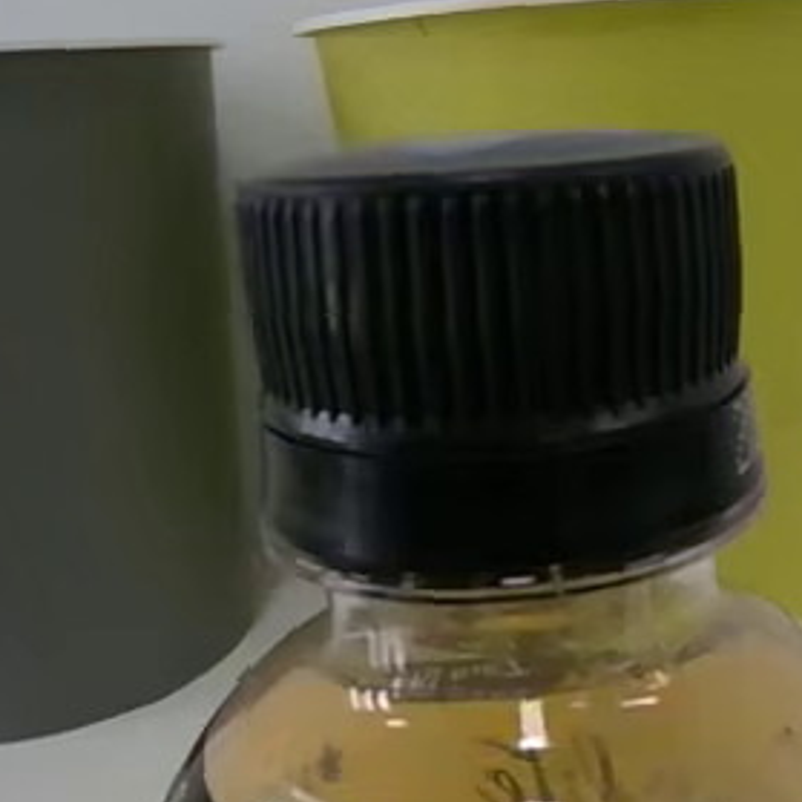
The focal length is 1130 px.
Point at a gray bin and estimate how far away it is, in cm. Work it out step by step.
Location: (61, 455)
Edge pixels: (67, 50), (67, 725)
Size in the image = 725 - 50 = 675 px
Real size ≈ 22.9 cm
Distance = focal length * real size / size in the image = 1130 * 22.9 / 675 = 38.3 cm
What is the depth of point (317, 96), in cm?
46.3
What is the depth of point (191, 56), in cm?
38.6
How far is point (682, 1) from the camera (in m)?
0.286
